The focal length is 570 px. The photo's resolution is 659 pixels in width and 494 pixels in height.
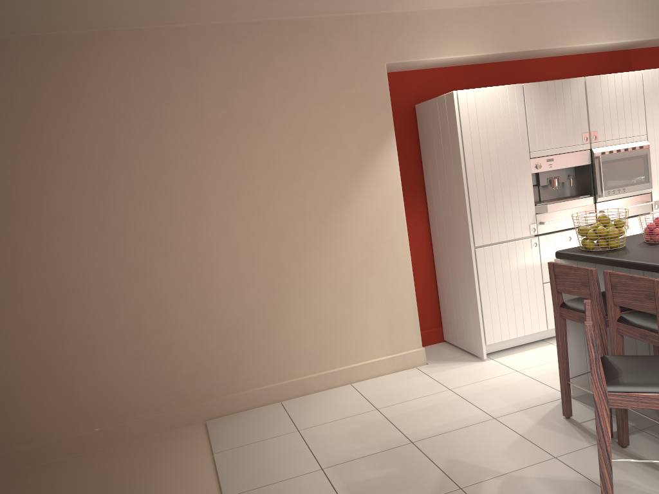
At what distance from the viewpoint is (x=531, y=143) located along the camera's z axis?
4.82m

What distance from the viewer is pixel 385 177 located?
15.7 ft

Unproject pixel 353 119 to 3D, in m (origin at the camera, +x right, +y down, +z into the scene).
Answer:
(0.20, -1.02, 4.67)

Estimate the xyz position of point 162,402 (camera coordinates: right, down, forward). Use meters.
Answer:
(-1.28, 1.22, 4.39)

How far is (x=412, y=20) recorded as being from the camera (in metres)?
4.76

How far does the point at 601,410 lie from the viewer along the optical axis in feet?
7.56

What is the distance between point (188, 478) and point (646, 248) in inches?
126

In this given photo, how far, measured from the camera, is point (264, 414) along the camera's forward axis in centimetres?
442

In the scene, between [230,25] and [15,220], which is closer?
[15,220]

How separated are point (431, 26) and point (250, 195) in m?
2.10

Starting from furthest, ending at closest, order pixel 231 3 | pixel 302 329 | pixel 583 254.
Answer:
pixel 302 329 → pixel 231 3 → pixel 583 254

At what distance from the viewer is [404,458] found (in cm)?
345

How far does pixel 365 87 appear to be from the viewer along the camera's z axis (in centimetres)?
468

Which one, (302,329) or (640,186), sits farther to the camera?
(640,186)

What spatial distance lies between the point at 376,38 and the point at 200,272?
2362 mm

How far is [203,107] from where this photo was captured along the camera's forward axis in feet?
14.2

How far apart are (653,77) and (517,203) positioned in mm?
1796

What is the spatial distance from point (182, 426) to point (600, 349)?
3.13 meters

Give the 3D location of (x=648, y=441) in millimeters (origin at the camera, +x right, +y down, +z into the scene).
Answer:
(1815, 1127, 3249)

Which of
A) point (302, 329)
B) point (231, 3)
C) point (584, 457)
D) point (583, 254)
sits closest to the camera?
point (584, 457)

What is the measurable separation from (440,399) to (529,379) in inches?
28.4

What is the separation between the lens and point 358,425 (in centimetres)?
399

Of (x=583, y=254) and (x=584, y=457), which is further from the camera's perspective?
(x=583, y=254)
